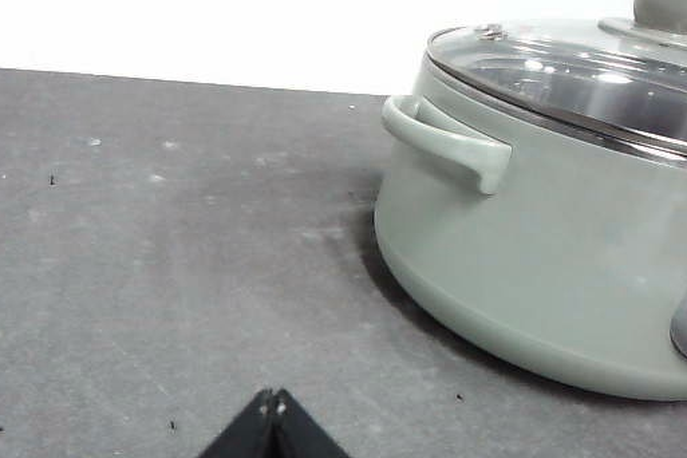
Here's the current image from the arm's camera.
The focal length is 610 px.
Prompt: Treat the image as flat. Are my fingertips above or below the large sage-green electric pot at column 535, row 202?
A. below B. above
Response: A

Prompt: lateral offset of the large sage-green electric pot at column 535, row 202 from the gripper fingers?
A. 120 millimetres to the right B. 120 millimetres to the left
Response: A

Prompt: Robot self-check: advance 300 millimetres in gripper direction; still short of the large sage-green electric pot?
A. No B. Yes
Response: A

